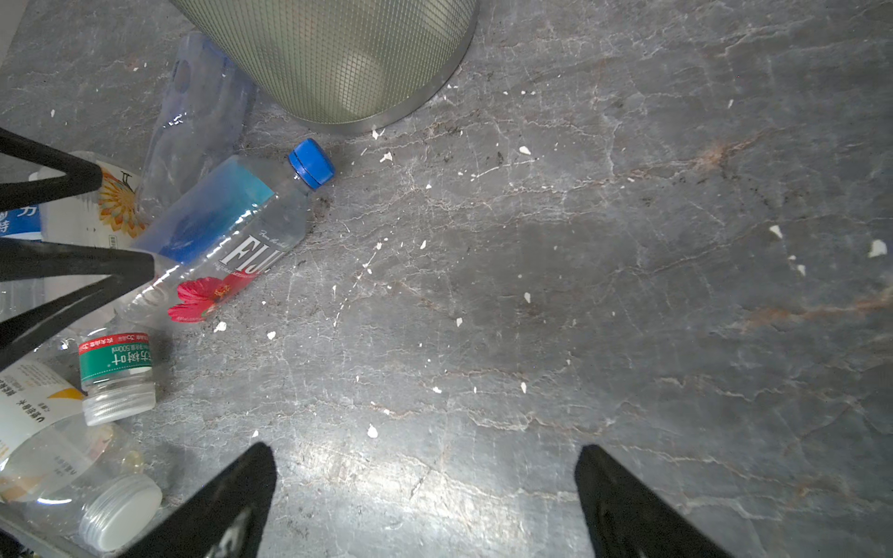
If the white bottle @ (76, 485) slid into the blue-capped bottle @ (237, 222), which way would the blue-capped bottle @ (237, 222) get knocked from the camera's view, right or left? Right
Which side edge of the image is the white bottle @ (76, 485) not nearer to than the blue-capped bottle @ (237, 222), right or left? Right
